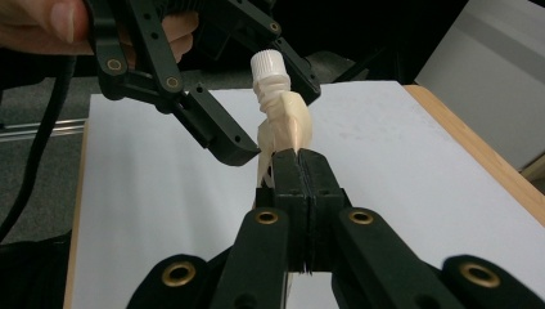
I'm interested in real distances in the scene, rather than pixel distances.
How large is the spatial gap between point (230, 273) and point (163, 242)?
230 millimetres

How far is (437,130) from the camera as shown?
43.8 centimetres

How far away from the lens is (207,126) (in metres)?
0.130

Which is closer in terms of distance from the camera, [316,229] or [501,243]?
[316,229]

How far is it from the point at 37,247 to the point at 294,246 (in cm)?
37.6

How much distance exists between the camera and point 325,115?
420 mm

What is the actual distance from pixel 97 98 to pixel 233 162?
32.8 cm

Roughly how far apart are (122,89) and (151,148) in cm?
22.5

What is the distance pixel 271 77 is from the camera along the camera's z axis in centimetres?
12.0

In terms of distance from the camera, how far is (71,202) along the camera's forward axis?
0.842 meters

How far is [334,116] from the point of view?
1.384 ft

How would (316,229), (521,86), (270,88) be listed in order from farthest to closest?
(521,86) > (270,88) > (316,229)

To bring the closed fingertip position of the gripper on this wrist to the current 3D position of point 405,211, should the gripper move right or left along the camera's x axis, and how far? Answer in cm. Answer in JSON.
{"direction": "right", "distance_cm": 14.5}

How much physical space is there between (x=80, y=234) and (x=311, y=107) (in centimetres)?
32.7

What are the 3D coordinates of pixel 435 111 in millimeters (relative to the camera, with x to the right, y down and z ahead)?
(296, -77, 503)

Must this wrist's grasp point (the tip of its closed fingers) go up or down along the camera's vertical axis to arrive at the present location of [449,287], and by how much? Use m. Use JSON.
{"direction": "down", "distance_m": 0.020}

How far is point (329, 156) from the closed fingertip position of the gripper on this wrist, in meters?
0.259

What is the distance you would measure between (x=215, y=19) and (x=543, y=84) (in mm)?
1443

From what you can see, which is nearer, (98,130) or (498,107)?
(98,130)

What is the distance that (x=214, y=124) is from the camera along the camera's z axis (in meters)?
0.125

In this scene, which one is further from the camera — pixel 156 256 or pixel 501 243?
pixel 501 243

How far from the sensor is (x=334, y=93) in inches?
18.30

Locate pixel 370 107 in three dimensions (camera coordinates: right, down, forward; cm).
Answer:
(16.0, -7.5, 45.2)

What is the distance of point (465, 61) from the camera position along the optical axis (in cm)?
132.1

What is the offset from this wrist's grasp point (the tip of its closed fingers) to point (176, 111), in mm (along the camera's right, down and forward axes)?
(-53, -26, 17)

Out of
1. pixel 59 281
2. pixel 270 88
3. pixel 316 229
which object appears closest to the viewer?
pixel 316 229

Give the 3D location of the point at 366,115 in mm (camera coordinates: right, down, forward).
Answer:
(148, -61, 436)
